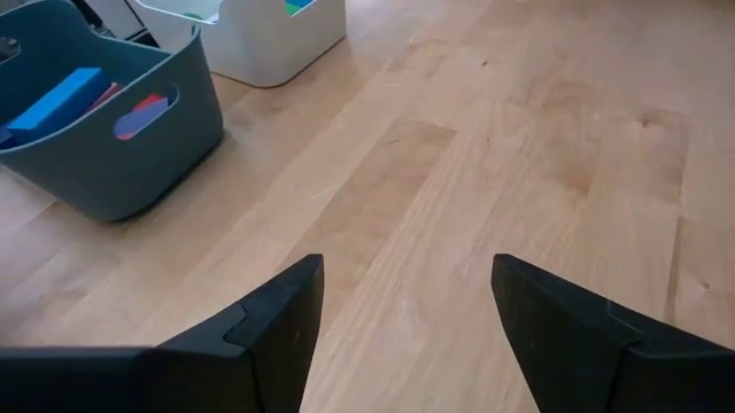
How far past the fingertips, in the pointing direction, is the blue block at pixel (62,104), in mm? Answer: About 179 mm
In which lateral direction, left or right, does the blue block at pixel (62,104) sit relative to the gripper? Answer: Left
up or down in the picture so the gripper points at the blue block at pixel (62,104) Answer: Up
